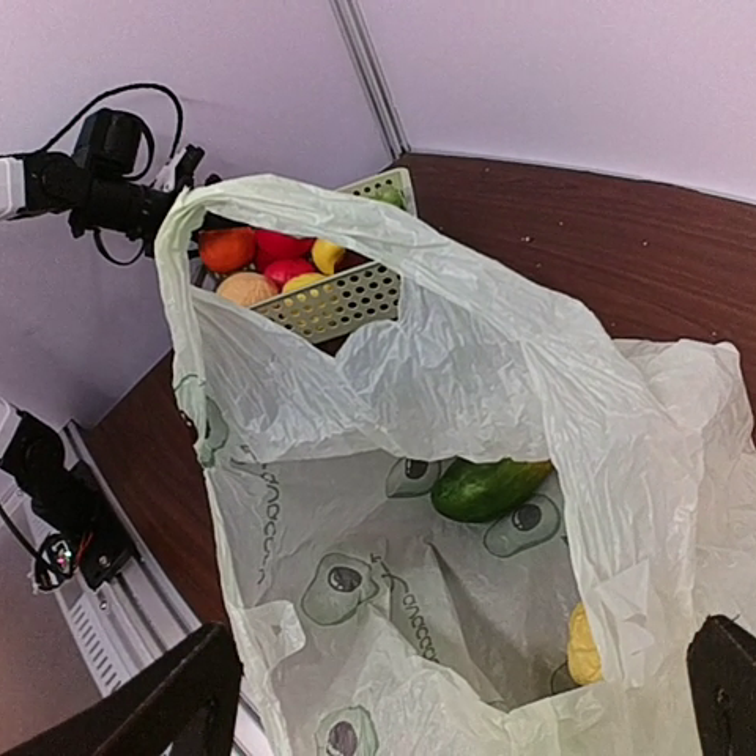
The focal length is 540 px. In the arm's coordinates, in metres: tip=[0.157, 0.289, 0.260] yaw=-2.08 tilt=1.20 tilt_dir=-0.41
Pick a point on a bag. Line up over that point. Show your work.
Bag: pixel (378, 626)
Where the gripper would land: (553, 727)
Offset right in the picture ≈ -0.100 m
Offset up in the picture ≈ 0.069 m
Picture right, in the arm's axes = (cos(yaw), sin(yaw)) = (cos(-2.08), sin(-2.08)) = (-0.487, -0.873)
Picture up, in the arm's axes = (-sin(yaw), cos(yaw)) = (0.873, -0.487)
Move = offset right × picture right + offset up × picture up = -0.100 × (-0.487, -0.873) + 0.069 × (0.873, -0.487) = (0.109, 0.054) m
Goal = tip + move = (0.157, 0.289) + (0.109, 0.054) = (0.266, 0.343) m
Length of the move = √(0.109² + 0.054²) = 0.122 m
Lined up already (within 0.02 m)? 0.122 ≥ 0.02, so no
